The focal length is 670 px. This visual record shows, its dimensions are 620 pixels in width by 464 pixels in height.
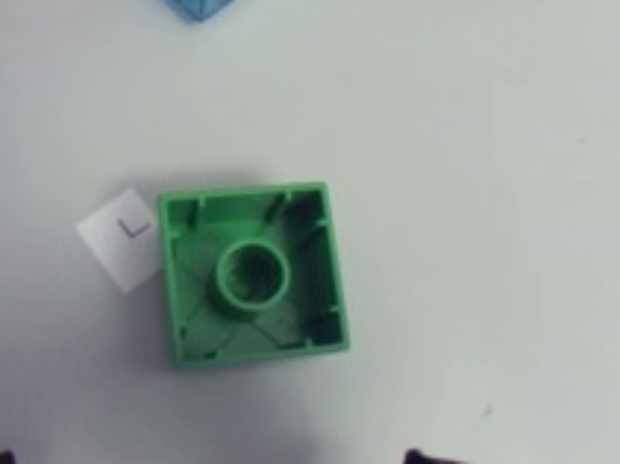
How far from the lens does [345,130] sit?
6.10 inches

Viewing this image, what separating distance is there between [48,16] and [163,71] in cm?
3.2

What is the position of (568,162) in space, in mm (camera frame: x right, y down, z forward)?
(69, -19, 169)

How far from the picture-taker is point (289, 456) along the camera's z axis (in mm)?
134

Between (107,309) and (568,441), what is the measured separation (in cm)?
11.3

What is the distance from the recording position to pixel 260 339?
0.427ft

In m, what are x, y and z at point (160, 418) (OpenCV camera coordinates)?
(-0.030, 0.038, 0.130)

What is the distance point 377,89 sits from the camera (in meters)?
0.160

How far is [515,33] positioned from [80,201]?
0.124m

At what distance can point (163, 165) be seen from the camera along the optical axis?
14.3 cm

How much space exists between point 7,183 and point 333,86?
0.078m

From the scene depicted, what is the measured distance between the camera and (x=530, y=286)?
6.17 inches

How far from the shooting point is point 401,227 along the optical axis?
0.152 m

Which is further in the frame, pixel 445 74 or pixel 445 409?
pixel 445 74

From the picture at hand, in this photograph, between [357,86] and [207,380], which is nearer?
[207,380]

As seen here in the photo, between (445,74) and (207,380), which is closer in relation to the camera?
(207,380)

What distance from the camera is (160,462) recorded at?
0.418 feet
